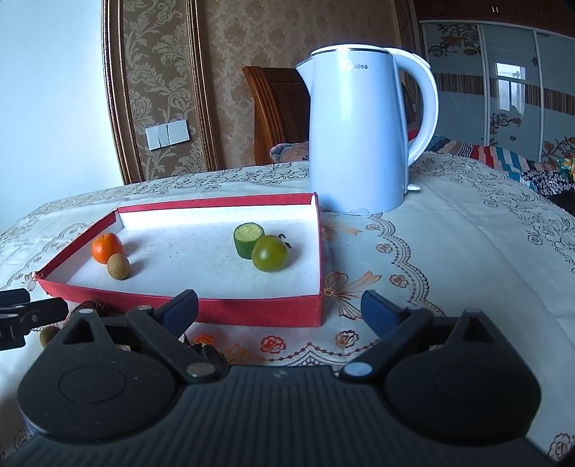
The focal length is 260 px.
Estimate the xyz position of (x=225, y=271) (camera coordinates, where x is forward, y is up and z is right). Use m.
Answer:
(0.263, -0.044, -0.054)

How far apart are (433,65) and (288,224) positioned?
11.969 ft

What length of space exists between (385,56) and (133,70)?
0.920 m

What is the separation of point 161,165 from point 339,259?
3.043 ft

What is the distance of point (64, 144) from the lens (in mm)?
747

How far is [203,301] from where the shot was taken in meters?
0.183

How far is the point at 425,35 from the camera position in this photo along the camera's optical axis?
2.421 m

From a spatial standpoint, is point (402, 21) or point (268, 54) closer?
point (268, 54)

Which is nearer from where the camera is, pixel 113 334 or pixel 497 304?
pixel 113 334

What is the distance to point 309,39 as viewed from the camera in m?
1.335

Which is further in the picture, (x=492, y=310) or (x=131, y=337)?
(x=492, y=310)

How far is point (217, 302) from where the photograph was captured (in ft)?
0.595

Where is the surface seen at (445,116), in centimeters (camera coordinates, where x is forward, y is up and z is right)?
(277.1, 143.4, 215.5)

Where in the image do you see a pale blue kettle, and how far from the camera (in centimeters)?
(355, 143), 33.0 centimeters

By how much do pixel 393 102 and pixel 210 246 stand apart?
30.3 cm

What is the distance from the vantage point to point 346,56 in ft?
0.931

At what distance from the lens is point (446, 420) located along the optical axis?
0.034 m

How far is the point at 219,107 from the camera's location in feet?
3.666

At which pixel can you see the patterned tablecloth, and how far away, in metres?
(449,259), 0.238 metres
